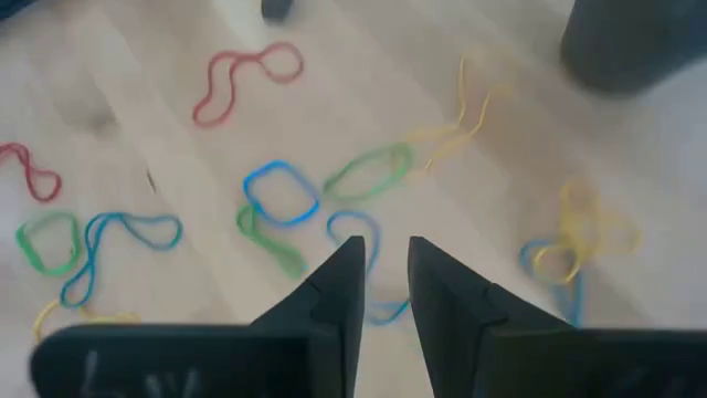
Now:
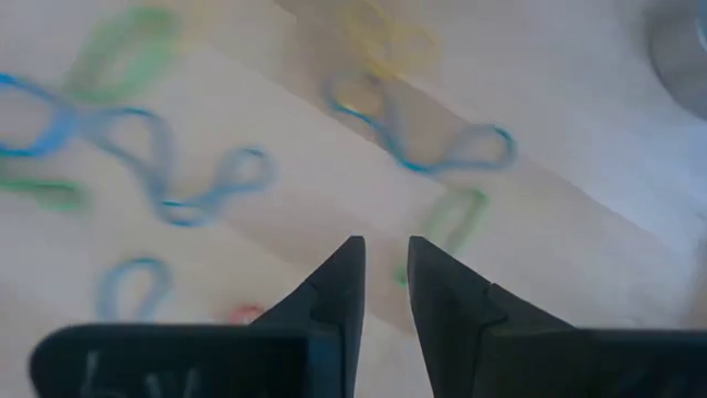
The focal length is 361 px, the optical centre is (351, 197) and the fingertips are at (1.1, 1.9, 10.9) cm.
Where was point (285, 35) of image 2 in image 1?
[499, 196]
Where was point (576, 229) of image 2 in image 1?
out of view
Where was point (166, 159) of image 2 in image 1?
[371, 254]
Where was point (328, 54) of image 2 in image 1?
[532, 221]
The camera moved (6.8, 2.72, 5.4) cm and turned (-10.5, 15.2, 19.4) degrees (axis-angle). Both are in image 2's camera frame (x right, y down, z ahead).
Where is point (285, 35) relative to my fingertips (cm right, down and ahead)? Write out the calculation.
Match in image 1: (499, 196)
Lens distortion: small
Corrected for the turn = (499, 196) rotated by (10.5, -15.2, -19.4) degrees = (381, 100)
Parallax in x = 381 - 285 = 96 px
Pixels from centre = 381 - 351 = 30 px
Depth = (focal length * move right - pixels from centre * move ahead) / parallax = (361 * 6.8 - 30 * 5.4) / 96 = (2454.8 - 162) / 96 = 2292.8 / 96 = 23.9 cm
Right of the camera = (x - centre x) * depth / focal length = (285 - 351) * 23.9 / 361 = -4.4 cm
Down from the camera = (y - centre y) * depth / focal length = (35 - 197) * 23.9 / 361 = -10.7 cm
From the fingertips = (right, down, depth) - fingertips = (-4.4, -10.7, 23.9) - (1.1, 1.9, 10.9) = (-5.5, -12.6, 13.0) cm
Between the fingers? no
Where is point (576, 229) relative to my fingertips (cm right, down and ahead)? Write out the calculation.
Match in image 1: out of view, so can't triangulate
Estimated depth ~ 23.8 cm
Right of the camera ~ 15.0 cm
Down from the camera ~ 2.1 cm
From the fingertips = (right, down, depth) - fingertips = (15.0, 2.1, 23.8) - (1.1, 1.9, 10.9) = (13.9, 0.2, 12.9) cm
Between the fingers? no
